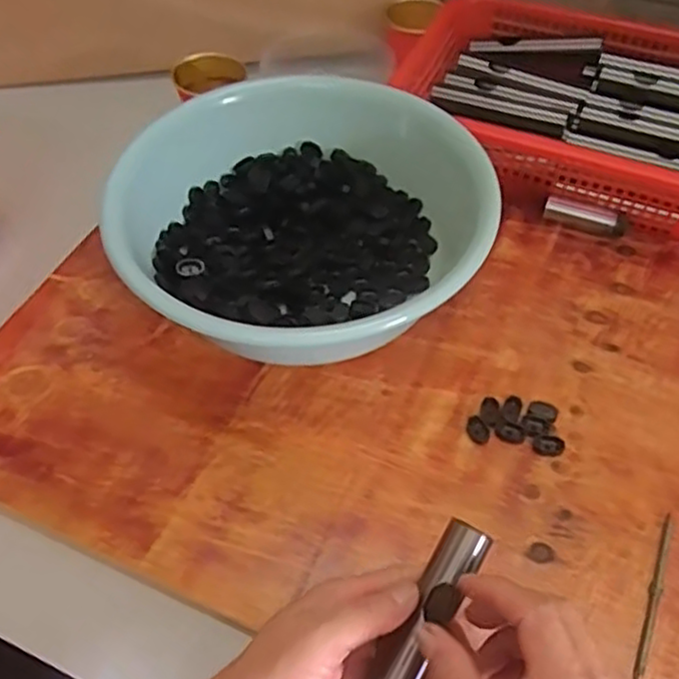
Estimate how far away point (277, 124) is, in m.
0.533
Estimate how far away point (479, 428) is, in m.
0.515
